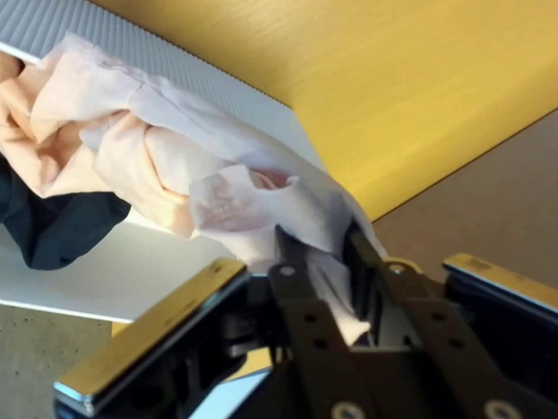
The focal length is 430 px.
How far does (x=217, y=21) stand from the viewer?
430mm

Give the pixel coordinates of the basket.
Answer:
(166, 288)

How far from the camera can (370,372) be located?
9.1 centimetres

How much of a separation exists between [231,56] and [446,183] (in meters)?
0.396

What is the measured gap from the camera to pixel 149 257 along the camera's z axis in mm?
566

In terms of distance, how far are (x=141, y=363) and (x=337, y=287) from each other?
76 millimetres

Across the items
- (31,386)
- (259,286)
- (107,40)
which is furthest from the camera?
(31,386)

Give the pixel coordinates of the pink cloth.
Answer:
[154,145]

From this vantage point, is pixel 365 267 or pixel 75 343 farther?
pixel 75 343

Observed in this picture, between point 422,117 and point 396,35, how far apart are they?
13.5cm

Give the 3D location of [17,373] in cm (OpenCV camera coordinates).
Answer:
(-32.9, 20.7, 51.5)

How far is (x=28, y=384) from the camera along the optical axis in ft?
1.716

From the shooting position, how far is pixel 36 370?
54.3 centimetres

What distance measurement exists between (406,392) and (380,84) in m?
0.491

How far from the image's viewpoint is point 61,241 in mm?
429

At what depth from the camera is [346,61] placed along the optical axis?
49.7 centimetres

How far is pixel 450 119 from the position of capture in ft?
1.961

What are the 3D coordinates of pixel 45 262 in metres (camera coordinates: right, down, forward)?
(-0.248, 0.056, 0.437)

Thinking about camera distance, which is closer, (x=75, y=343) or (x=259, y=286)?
(x=259, y=286)

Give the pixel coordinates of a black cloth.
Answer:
(27, 203)
